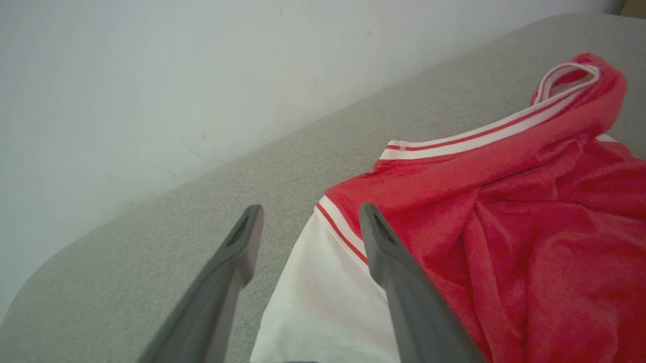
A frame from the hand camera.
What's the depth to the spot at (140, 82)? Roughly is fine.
14 inches

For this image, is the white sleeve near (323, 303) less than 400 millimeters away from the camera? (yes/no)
yes

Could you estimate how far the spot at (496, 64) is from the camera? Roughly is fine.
14 inches

